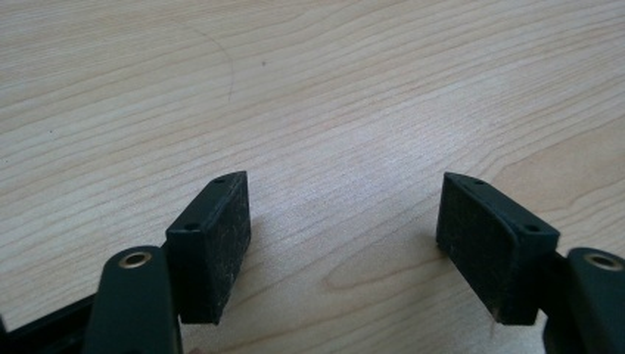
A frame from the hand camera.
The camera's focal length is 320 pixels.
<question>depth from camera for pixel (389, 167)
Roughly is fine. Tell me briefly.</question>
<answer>The camera is 15 cm from pixel (389, 167).</answer>
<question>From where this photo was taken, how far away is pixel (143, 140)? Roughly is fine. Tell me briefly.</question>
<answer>The camera is 14 cm from pixel (143, 140).</answer>
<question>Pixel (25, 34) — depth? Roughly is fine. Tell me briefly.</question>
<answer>16 cm or so.</answer>
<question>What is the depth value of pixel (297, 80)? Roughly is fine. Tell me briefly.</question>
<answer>Estimated at 17 cm.</answer>
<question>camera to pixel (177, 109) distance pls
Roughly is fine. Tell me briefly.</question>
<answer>16 cm from the camera.</answer>
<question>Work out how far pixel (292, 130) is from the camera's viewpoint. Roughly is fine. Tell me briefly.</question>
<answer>16 cm.</answer>
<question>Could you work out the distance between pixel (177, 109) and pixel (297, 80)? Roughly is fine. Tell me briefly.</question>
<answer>About 6 cm, straight-line.</answer>
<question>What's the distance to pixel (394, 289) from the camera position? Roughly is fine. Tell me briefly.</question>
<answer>13 cm or so.</answer>
